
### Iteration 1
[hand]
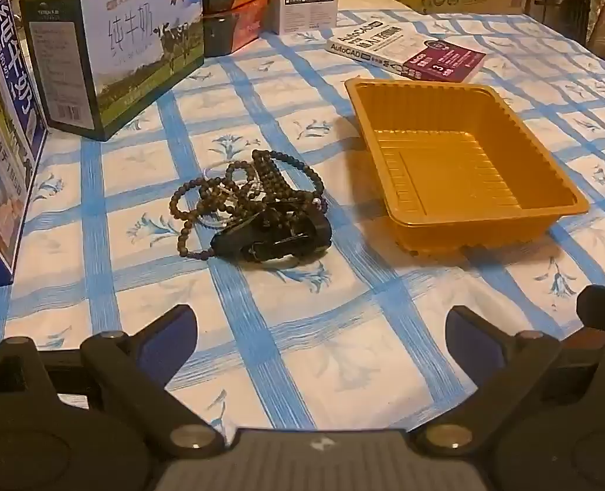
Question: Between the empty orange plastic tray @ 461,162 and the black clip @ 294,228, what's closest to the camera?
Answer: the black clip

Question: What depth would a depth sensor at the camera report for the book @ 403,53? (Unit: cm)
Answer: 70.8 cm

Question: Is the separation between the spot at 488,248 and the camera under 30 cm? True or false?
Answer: false


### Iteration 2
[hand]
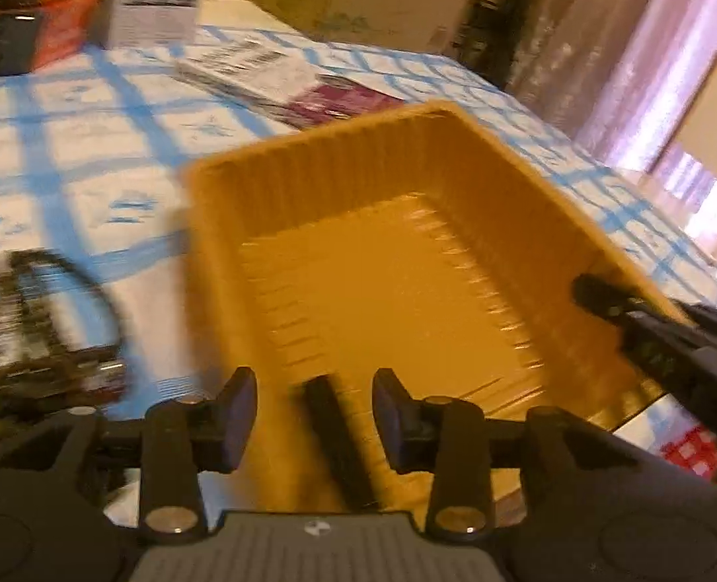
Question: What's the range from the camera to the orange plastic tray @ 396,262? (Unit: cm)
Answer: 34.1 cm


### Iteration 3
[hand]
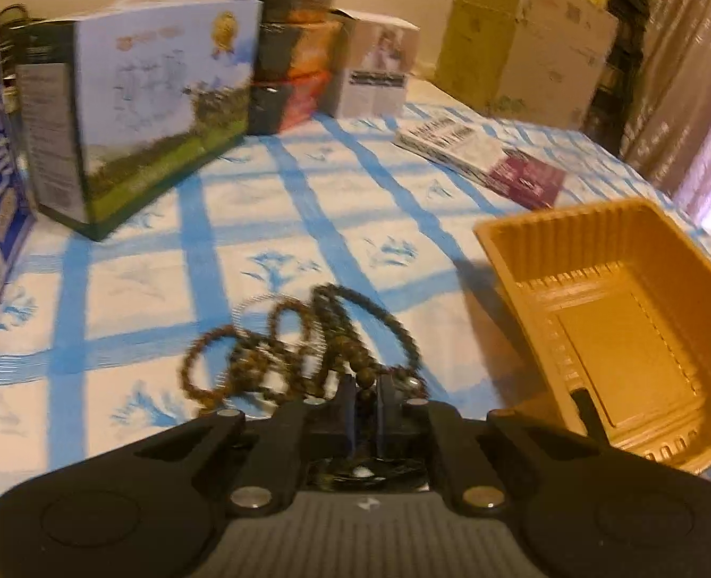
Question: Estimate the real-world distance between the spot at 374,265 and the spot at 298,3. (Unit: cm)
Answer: 37.5 cm

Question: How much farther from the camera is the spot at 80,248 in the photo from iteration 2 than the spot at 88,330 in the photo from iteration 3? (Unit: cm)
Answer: 4.2 cm

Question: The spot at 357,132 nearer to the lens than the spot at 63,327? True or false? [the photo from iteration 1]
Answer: false

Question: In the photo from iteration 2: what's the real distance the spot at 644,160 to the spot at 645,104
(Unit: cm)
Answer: 20.5 cm

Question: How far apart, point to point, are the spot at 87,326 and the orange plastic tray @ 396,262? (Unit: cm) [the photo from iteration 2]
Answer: 20.5 cm

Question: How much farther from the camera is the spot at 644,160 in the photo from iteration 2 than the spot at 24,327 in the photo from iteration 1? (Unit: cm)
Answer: 114.7 cm

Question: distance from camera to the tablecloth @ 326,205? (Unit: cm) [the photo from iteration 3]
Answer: 41.2 cm

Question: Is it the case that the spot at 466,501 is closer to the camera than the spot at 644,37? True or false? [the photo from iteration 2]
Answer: true

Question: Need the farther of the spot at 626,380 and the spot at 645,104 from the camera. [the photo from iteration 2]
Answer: the spot at 645,104

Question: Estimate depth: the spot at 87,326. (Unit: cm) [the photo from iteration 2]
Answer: 24.7 cm

